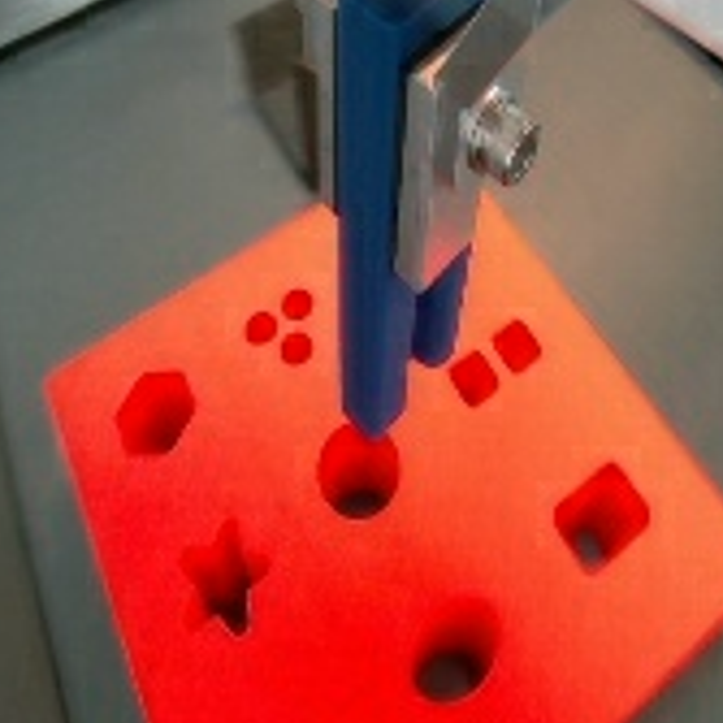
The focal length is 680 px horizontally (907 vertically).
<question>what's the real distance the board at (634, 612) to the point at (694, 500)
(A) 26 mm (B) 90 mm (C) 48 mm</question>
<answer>C</answer>
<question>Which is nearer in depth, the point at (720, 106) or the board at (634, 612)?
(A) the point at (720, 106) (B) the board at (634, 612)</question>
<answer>B</answer>
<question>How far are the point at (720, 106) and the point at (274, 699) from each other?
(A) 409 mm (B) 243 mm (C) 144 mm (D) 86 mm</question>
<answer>A</answer>
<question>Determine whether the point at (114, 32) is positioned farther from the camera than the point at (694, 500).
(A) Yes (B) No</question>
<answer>A</answer>
